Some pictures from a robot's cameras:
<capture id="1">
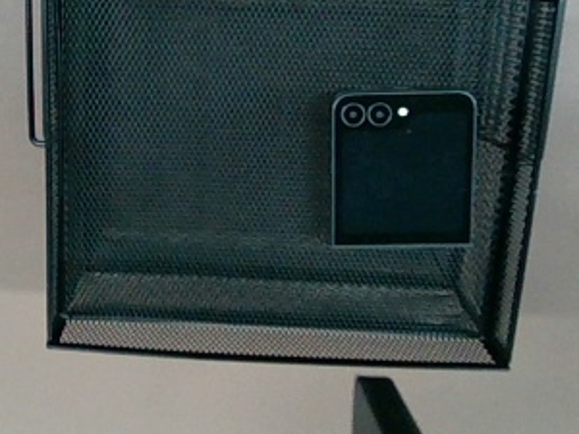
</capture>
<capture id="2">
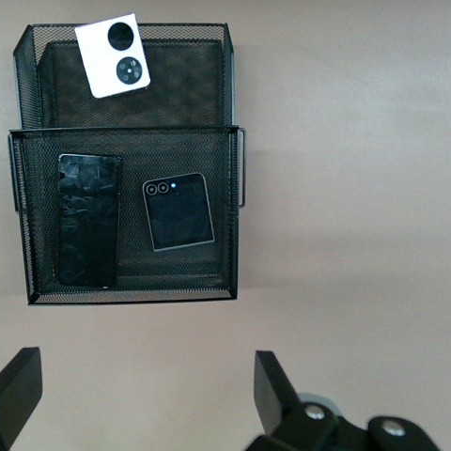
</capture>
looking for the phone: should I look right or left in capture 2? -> left
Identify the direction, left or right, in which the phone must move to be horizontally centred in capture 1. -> left
